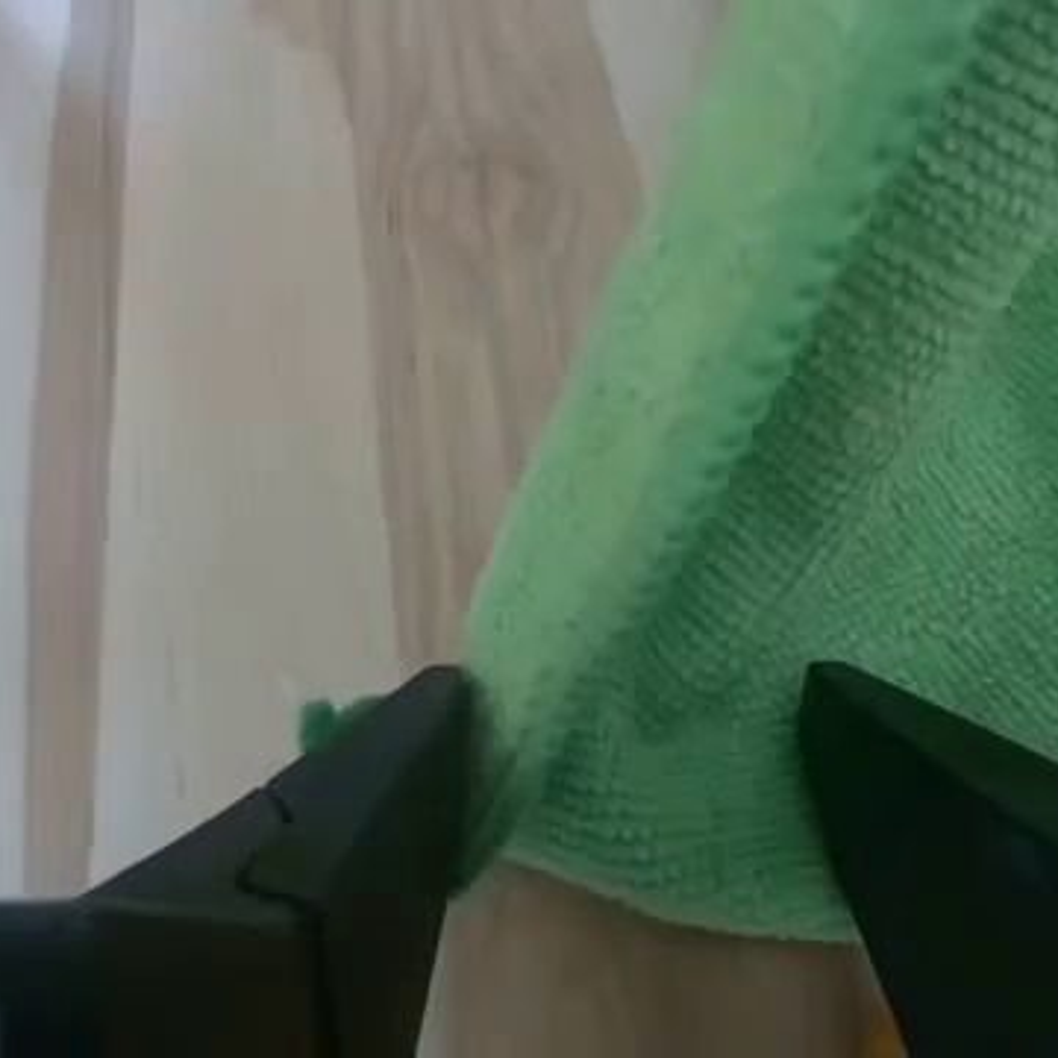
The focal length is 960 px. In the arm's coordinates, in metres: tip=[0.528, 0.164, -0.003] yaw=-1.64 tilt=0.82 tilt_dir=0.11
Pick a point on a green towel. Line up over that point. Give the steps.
Green towel: at (1015, 436)
Going straight down, the gripper lands at: (634, 699)
Offset right in the picture ≈ 0.049 m
Offset up in the picture ≈ 0.032 m
Picture right, in the arm's axes = (cos(yaw), sin(yaw)) = (cos(-1.64), sin(-1.64)) = (-0.069, -0.998)
Picture up, in the arm's axes = (-sin(yaw), cos(yaw)) = (0.998, -0.069)
Move = offset right × picture right + offset up × picture up = 0.049 × (-0.069, -0.998) + 0.032 × (0.998, -0.069) = (0.029, -0.051) m
New position = tip + move = (0.528, 0.164) + (0.029, -0.051) = (0.557, 0.113) m
Distance to move = √(0.029² + (-0.051)²) = 0.059 m
Lined up before moving (within 0.02 m)? 0.059 ≥ 0.02, so no
